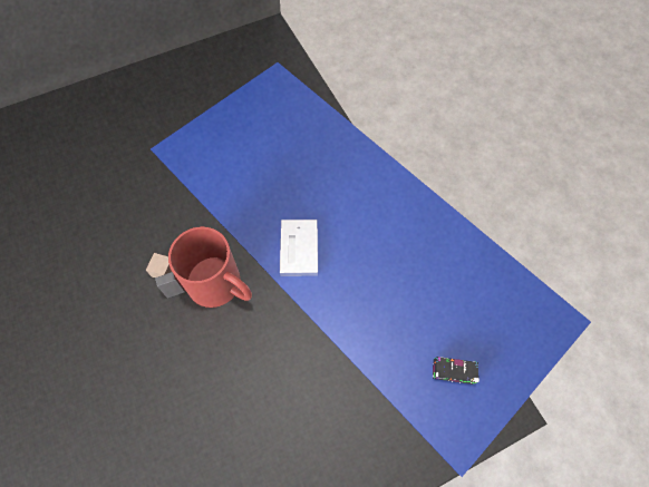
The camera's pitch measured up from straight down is 24 degrees.
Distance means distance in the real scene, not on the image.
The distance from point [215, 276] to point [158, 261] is 0.137 m.
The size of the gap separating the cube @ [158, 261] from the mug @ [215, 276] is 0.024 m.
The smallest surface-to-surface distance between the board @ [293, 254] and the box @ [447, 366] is 0.200 m.
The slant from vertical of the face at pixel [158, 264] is 90 degrees.
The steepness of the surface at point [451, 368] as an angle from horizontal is 0 degrees.
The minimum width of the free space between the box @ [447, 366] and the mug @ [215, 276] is 0.260 m.
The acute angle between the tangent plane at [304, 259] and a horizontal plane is 0 degrees.
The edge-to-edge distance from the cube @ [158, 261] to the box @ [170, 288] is 0.011 m.
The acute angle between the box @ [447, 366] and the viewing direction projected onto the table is 85 degrees.
